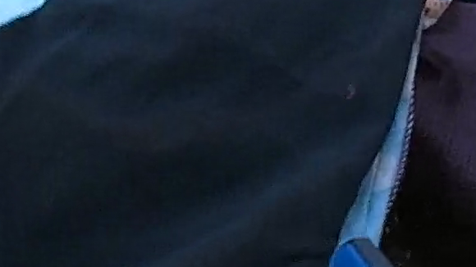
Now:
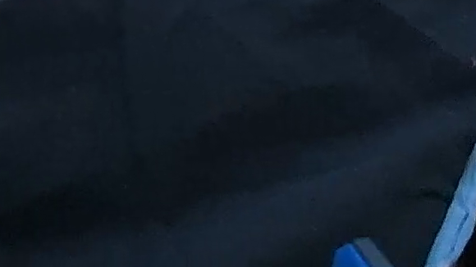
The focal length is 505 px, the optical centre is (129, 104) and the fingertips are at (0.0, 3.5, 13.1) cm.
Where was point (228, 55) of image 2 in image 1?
[60, 142]
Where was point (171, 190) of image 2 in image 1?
out of view
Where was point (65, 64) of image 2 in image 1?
out of view
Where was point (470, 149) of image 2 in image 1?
[358, 184]
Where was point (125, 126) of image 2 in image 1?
out of view
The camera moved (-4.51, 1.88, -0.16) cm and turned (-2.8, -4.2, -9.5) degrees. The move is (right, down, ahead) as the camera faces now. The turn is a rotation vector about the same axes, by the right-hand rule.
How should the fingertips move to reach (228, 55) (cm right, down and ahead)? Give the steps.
In image 1: (60, 142)
Lens distortion: small
With the camera's turn undone = (60, 142) rotated by (2.8, 4.2, 9.5) degrees = (94, 108)
Shift in x = 94 - 228 = -134 px
Pixels from centre = 94 - 129 = -35 px
Depth = (focal length * move right - pixels from centre * move ahead) / shift = (505 * (-4.51) - (-35) * (-0.16)) / (-134) = (-2277.55 - 5.6) / (-134) = -2283.15 / (-134) = 17.0 cm
Right of the camera = (x - centre x) * depth / focal length = (228 - 129) * 17.0 / 505 = 3.3 cm
Down from the camera = (y - centre y) * depth / focal length = (55 - 104) * 17.0 / 505 = -1.6 cm
Offset = (right, down, depth) - fingertips = (3.3, -1.6, 17.0) - (0.0, 3.5, 13.1) = (3.3, -5.1, 3.9) cm
Between the fingers? no
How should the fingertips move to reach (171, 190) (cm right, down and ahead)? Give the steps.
In image 1: out of view, so can't triangulate
Estimated depth: about 13.4 cm
Right of the camera = (x - centre x) * depth / focal length = (171 - 129) * 13.4 / 505 = 1.1 cm
Down from the camera = (y - centre y) * depth / focal length = (190 - 104) * 13.4 / 505 = 2.3 cm
Offset = (right, down, depth) - fingertips = (1.1, 2.3, 13.4) - (0.0, 3.5, 13.1) = (1.1, -1.2, 0.3) cm
Between the fingers? maybe
